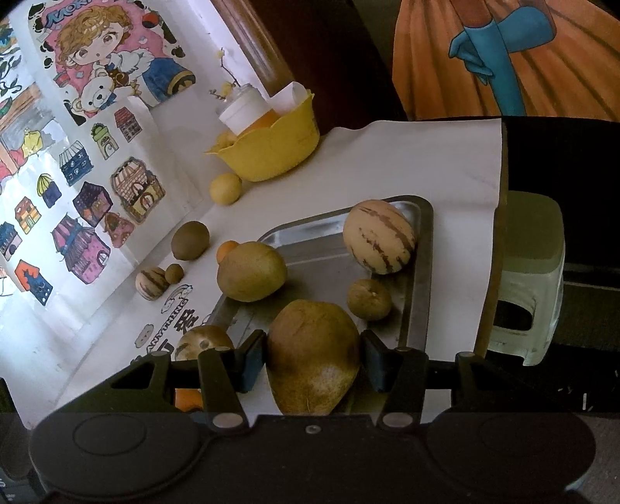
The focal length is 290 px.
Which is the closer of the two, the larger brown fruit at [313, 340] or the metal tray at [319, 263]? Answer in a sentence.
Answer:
Between the metal tray at [319, 263] and the larger brown fruit at [313, 340], the nearer to the camera turns out to be the larger brown fruit.
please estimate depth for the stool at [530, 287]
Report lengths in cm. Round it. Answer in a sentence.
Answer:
Seen from the camera, the stool at [530, 287] lies at a depth of 46 centimetres.
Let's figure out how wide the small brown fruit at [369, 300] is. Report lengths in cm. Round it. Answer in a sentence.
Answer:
The real width of the small brown fruit at [369, 300] is roughly 3 centimetres.
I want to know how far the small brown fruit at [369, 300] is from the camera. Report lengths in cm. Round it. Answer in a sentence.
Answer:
In camera coordinates, the small brown fruit at [369, 300] has a depth of 18 centimetres.
